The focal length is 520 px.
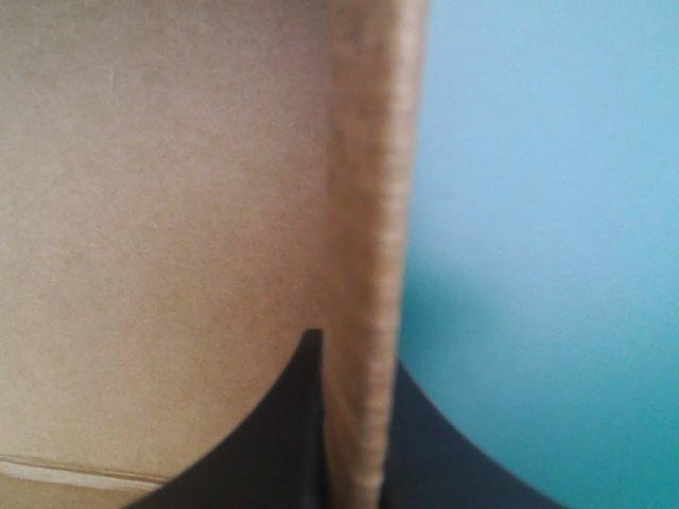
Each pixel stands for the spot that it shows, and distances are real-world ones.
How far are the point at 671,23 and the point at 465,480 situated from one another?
0.152m

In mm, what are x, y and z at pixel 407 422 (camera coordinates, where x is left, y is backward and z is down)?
(-11, -81, 30)

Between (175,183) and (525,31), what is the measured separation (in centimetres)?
11.4

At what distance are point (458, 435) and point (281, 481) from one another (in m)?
0.029

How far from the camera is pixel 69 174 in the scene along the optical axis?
160mm

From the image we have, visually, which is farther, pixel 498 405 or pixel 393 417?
pixel 498 405

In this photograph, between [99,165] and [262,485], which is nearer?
[262,485]

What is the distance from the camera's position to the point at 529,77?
0.158 metres

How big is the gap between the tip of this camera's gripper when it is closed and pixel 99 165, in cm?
9.7

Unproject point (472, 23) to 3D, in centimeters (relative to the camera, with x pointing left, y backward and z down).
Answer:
(-4.0, -15.7, -6.1)

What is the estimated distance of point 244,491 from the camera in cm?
6.1

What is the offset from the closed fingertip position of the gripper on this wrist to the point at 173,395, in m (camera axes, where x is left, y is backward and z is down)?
(0.054, -0.047, 0.021)

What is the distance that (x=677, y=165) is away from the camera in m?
0.158

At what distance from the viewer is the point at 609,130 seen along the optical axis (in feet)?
0.520

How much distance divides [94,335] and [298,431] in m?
0.117

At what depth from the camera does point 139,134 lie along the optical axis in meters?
0.156

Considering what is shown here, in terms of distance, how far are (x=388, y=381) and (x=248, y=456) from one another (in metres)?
0.031

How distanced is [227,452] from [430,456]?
0.090 feet

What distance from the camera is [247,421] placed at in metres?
0.081

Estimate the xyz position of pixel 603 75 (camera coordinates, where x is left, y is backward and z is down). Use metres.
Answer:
(-0.078, -0.157, -0.046)

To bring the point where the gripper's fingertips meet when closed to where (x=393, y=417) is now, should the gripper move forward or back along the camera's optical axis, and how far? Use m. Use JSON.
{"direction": "back", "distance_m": 0.040}

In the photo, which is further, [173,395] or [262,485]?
[173,395]

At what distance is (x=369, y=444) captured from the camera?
7.4 cm

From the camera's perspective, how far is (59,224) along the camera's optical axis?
163mm

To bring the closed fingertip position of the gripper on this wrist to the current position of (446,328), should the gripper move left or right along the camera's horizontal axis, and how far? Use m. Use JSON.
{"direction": "right", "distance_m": 0.033}
